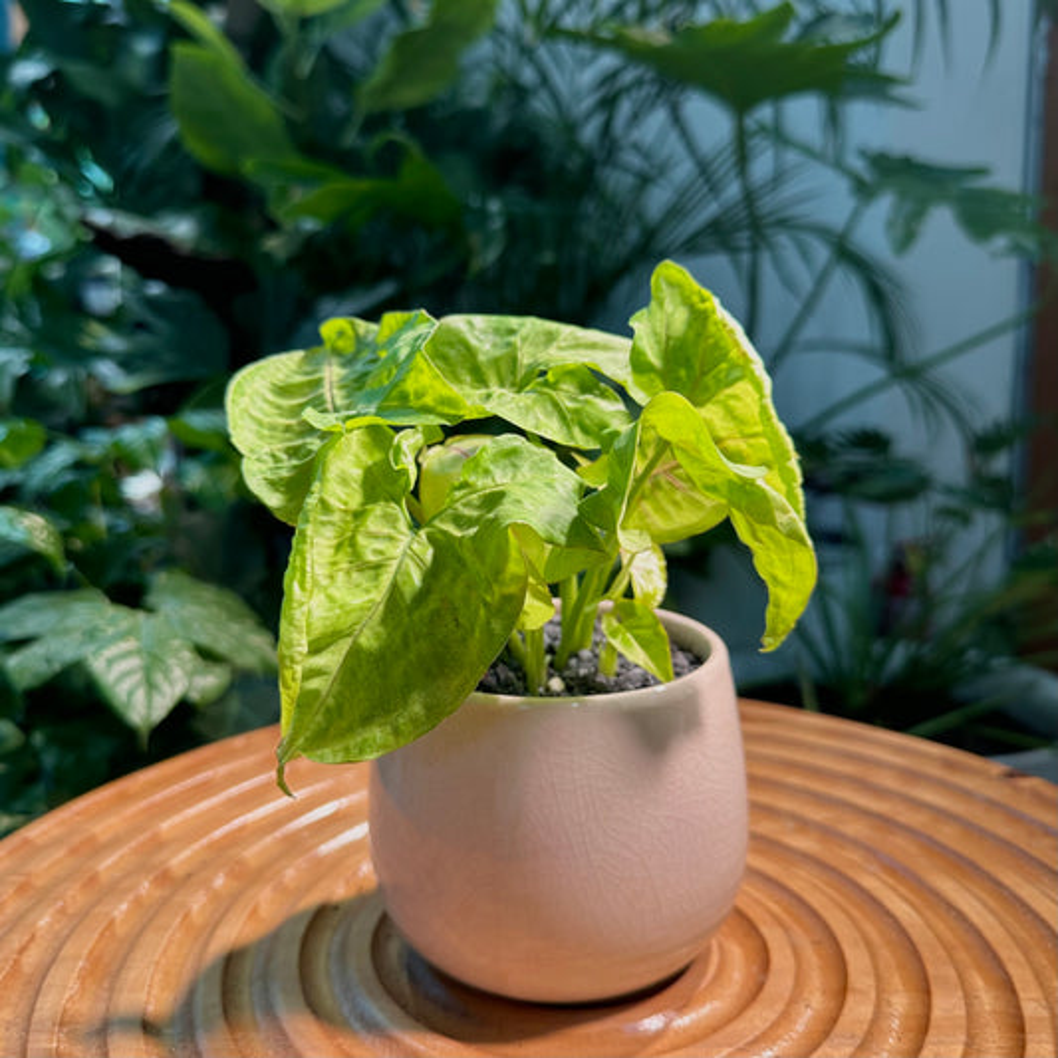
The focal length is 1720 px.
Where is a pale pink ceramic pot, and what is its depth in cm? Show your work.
Pixel: (568, 832)
Edge pixels: (390, 912), (743, 761)
Size in the image = √((743 − 390)² + (912 − 761)²) = 384 px
Physical size ≈ 12.0 cm
Distance = focal length × physical size ÷ size in the image = 1720 × 12.0 ÷ 384 = 53.8 cm
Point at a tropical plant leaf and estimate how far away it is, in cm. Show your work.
Pixel: (384, 610)
Edge pixels: (364, 757), (392, 435)
Size in the image = √((392 − 364)² + (757 − 435)²) = 323 px
Physical size ≈ 9.3 cm
Distance = focal length × physical size ÷ size in the image = 1720 × 9.3 ÷ 323 = 49.5 cm
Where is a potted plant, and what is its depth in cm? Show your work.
Pixel: (527, 578)
Edge pixels: (491, 316), (568, 1001)
Size in the image = √((568 − 491)² + (1001 − 316)²) = 689 px
Physical size ≈ 21.4 cm
Distance = focal length × physical size ÷ size in the image = 1720 × 21.4 ÷ 689 = 53.4 cm
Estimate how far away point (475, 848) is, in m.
0.532
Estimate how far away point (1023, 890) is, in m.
0.604
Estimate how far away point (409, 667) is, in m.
0.492
